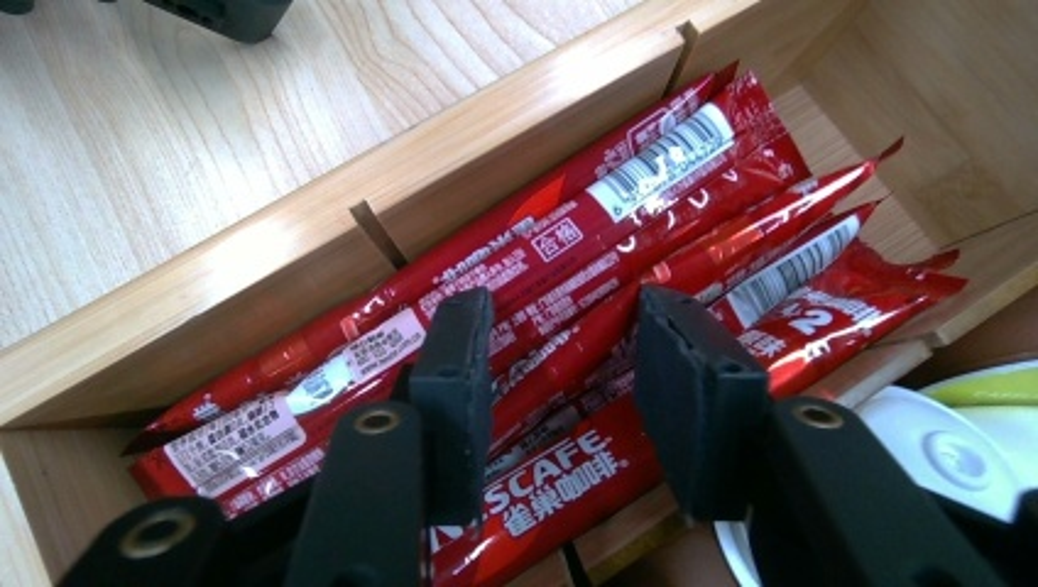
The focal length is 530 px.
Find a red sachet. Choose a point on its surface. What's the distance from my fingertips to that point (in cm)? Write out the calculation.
Where the fingertips would meet: pixel (560, 324), depth ≈ 11.2 cm
Red sachet: pixel (299, 350), depth ≈ 10.7 cm
Ahead = object depth - fingertip depth = 10.7 - 11.2 = -0.5 cm
Right of the fingertips ≈ -5.3 cm
Down from the fingertips ≈ 0.5 cm
Total distance = √(ahead² + right² + down²) = √((-0.5)² + (-5.3)² + 0.5²) = 5.3 cm
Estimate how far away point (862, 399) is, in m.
0.09
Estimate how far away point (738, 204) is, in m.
0.11
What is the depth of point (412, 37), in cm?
18.6
